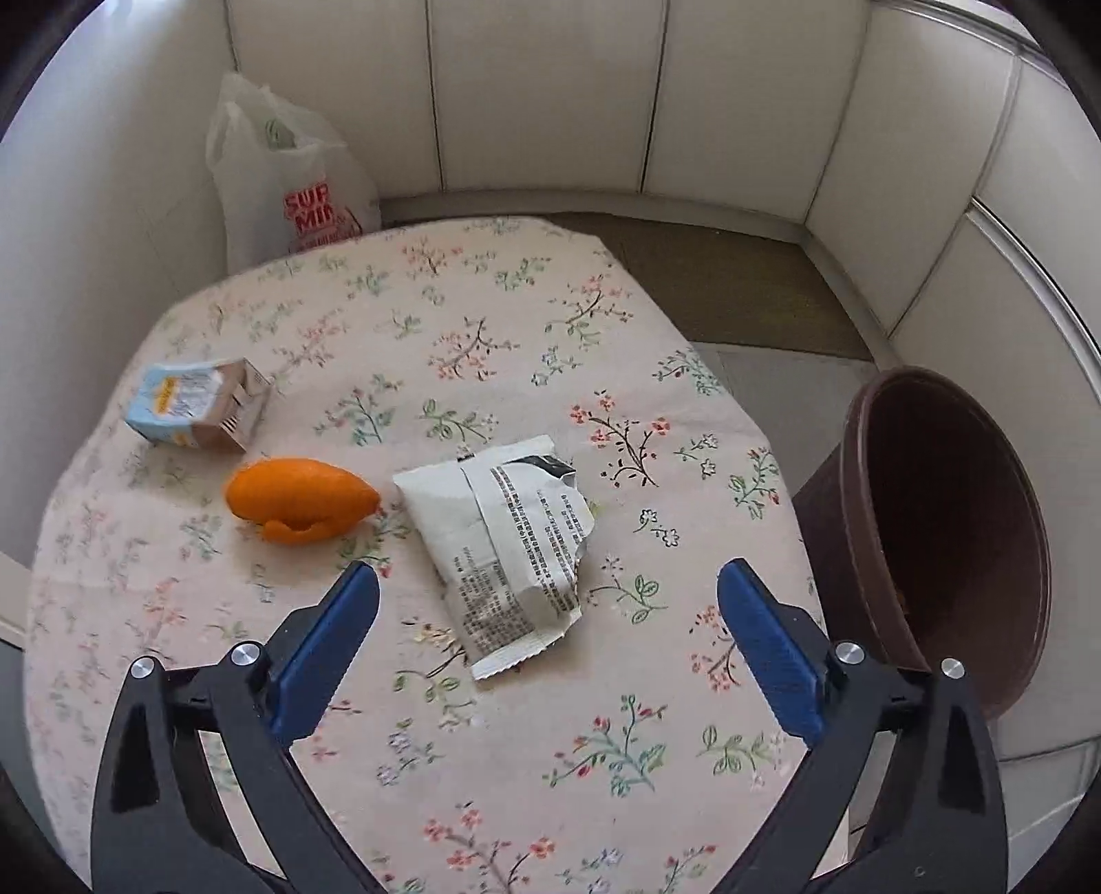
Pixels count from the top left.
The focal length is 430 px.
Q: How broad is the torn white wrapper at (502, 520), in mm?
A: Around 68 mm, I'd say.
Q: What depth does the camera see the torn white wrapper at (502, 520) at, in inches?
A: About 6.7 in.
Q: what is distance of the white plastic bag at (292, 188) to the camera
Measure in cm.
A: Somewhere near 50.2 cm.
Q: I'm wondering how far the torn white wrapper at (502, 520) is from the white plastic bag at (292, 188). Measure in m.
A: Straight line: 0.694 m.
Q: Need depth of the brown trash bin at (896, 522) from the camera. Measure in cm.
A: Its depth is about 33.0 cm.
